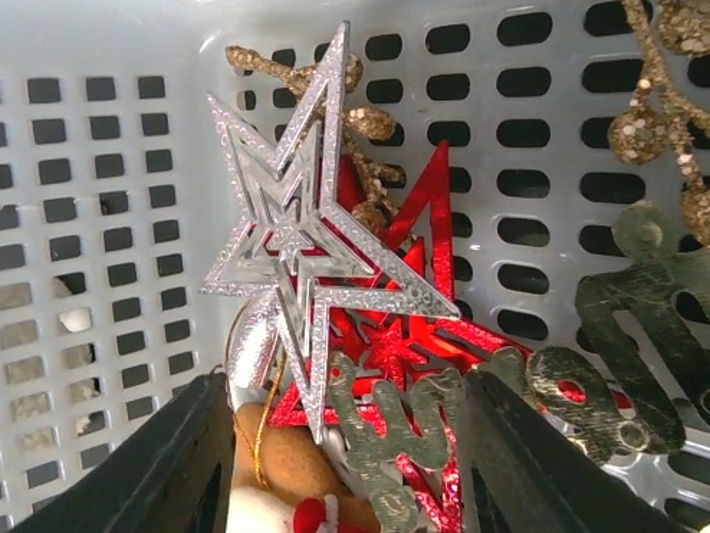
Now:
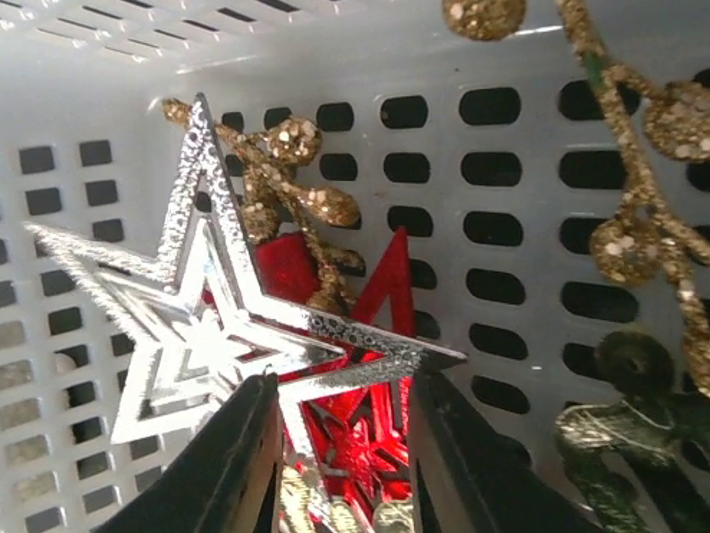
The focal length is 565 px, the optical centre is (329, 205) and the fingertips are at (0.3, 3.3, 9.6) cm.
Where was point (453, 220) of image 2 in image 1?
[488, 129]
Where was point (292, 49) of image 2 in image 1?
out of view
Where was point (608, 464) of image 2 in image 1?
[619, 321]
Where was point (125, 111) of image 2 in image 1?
[181, 49]
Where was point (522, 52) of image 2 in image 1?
out of view
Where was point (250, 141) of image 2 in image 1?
[301, 75]
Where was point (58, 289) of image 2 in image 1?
[113, 209]
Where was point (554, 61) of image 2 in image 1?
out of view
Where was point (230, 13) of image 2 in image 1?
out of view
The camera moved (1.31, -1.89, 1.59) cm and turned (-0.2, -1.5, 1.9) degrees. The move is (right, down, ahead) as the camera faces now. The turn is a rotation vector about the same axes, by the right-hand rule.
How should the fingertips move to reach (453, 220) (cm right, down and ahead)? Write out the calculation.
Same point in image 1: (488, 129)
Lens distortion: small
Corrected for the turn = (488, 129) rotated by (0.2, 1.5, -1.9) degrees = (501, 121)
Parallax in y = 121 - 220 = -99 px
Pixels from centre = 121 - 205 = -84 px
Depth = (focal length · move down - pixels from centre · move ahead) / parallax = (565 · (-1.89) - (-84) · 1.59) / (-99) = (-1067.85 - (-133.56)) / (-99) = -934.29 / (-99) = 9.4 cm
Right of the camera = (x - centre x) · depth / focal length = (453 - 329) · 9.4 / 565 = 2.1 cm
Down from the camera = (y - centre y) · depth / focal length = (220 - 205) · 9.4 / 565 = 0.2 cm
Offset = (right, down, depth) - fingertips = (2.1, 0.2, 9.4) - (0.3, 3.3, 9.6) = (1.8, -3.1, -0.2) cm
If I closed now, would that point be between the fingertips? no
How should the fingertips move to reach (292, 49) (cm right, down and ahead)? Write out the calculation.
Same point in image 1: out of view, so can't triangulate
Estimated depth ≈ 10.4 cm
Right of the camera = (x - centre x) · depth / focal length = (292 - 329) · 10.4 / 565 = -0.7 cm
Down from the camera = (y - centre y) · depth / focal length = (49 - 205) · 10.4 / 565 = -2.9 cm
Offset = (right, down, depth) - fingertips = (-0.7, -2.9, 10.4) - (0.3, 3.3, 9.6) = (-1.0, -6.2, 0.8) cm
If I closed now, would that point be between the fingertips? no
